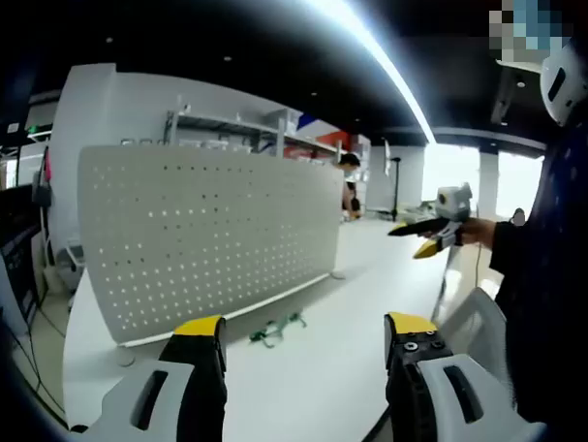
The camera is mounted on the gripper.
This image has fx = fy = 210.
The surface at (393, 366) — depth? 7 cm
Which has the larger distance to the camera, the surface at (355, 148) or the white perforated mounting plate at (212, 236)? the surface at (355, 148)
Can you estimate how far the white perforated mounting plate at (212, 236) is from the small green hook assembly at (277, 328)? 24 cm
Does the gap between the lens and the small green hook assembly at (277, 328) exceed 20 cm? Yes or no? yes
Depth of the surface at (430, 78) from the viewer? 202 cm
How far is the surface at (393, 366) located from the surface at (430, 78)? 357 cm
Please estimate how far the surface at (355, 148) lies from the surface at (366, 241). 440 cm
